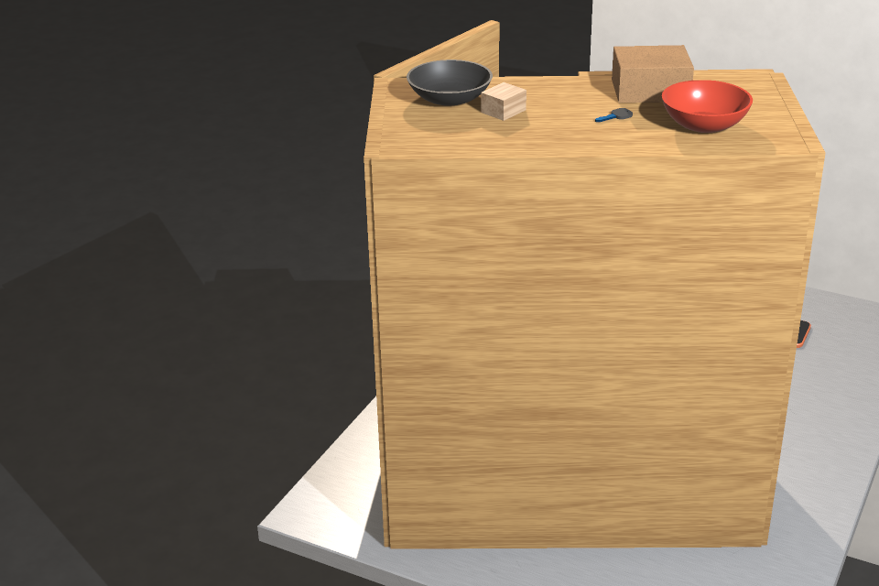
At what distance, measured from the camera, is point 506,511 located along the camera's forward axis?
1.715 metres

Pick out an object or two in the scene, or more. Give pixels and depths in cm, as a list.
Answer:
- bowl (450, 81): 161.4 cm

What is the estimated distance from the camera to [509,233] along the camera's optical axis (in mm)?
1500

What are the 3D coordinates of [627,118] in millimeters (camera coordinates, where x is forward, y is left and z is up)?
(1531, -216, 200)

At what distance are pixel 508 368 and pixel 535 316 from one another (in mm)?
80

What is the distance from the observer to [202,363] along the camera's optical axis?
3.575m

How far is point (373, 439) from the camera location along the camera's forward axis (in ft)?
6.398

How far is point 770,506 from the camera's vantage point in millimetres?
1711

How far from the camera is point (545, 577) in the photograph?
67.03 inches

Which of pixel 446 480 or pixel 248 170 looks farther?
pixel 248 170

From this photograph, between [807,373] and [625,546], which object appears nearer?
[625,546]

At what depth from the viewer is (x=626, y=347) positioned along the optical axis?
1.579 meters

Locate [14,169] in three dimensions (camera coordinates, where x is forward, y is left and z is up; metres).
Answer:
(4.584, 1.460, 0.423)

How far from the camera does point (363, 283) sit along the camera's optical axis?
3908mm

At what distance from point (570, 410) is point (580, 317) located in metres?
0.136

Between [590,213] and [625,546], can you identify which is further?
[625,546]

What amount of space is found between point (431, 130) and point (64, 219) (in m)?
3.008

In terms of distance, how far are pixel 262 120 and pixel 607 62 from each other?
2505mm
